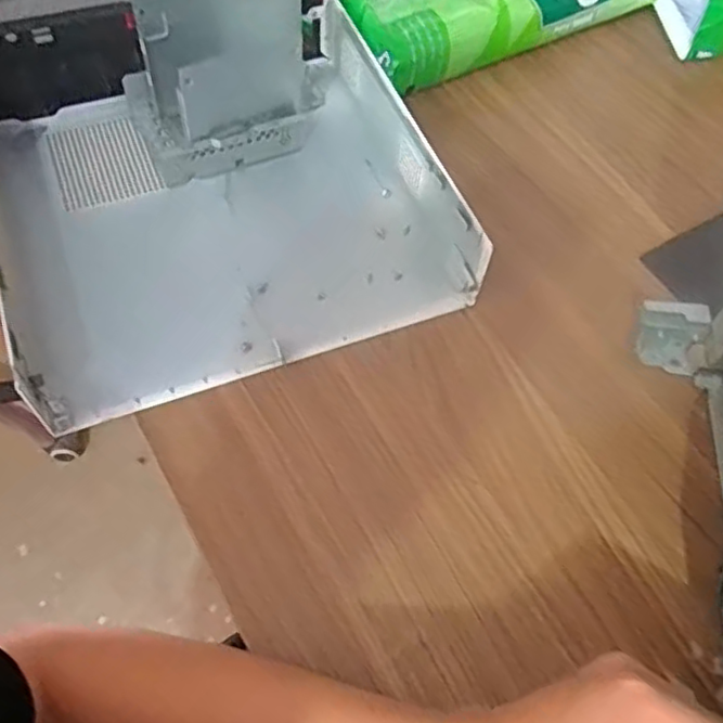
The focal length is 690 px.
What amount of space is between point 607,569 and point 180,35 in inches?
20.93

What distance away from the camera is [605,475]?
1.586ft

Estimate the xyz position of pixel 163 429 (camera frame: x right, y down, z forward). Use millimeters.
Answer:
(-133, 46, 466)

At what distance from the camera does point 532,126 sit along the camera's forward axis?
0.678 meters

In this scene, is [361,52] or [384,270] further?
[361,52]

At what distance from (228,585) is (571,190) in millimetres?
449

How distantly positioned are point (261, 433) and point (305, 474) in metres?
0.041

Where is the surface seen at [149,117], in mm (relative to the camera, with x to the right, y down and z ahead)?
(-188, -215, 625)

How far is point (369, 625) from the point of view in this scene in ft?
1.366

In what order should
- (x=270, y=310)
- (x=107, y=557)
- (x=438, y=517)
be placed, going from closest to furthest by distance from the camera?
(x=438, y=517), (x=270, y=310), (x=107, y=557)

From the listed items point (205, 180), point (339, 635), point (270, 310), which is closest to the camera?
point (339, 635)

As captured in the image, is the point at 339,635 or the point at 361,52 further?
the point at 361,52

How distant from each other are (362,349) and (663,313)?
22.2 cm

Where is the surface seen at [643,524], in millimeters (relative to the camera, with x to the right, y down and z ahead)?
(191, 110, 466)

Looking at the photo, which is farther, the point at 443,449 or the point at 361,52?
the point at 361,52

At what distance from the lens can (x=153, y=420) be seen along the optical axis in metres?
0.475

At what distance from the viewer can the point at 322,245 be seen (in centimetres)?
57.1

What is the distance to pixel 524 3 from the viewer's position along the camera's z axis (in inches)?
26.37

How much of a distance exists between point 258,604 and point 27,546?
832mm

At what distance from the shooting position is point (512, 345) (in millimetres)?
532

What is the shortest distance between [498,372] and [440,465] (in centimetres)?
9.0

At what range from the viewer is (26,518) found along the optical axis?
110.6 cm

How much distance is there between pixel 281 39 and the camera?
64.2cm
